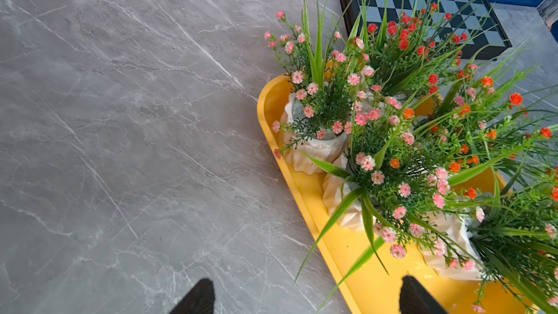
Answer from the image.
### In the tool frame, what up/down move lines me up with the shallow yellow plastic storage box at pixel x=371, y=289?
20.6 centimeters down

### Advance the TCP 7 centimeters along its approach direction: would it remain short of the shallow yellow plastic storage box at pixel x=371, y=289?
Yes

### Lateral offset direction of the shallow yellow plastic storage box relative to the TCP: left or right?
Right

